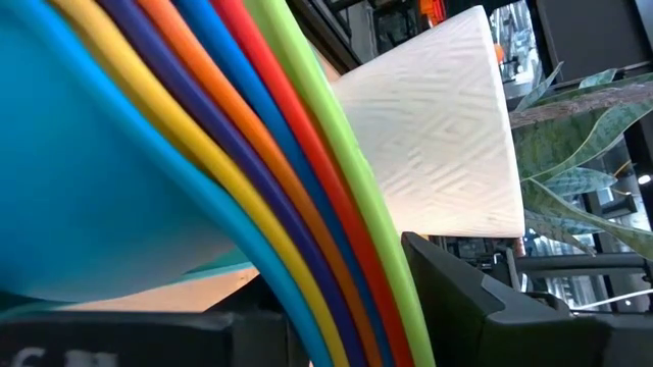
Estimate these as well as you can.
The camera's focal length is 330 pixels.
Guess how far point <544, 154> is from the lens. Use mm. I'd say 214 mm.
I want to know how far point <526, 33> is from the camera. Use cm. Around 264.0 cm.
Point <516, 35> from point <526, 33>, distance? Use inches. Straight line: 2.9 in.
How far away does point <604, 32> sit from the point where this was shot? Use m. I'd say 2.179 m.
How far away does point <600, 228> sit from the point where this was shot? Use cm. It's 21.9 cm away.
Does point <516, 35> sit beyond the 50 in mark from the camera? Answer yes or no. Yes
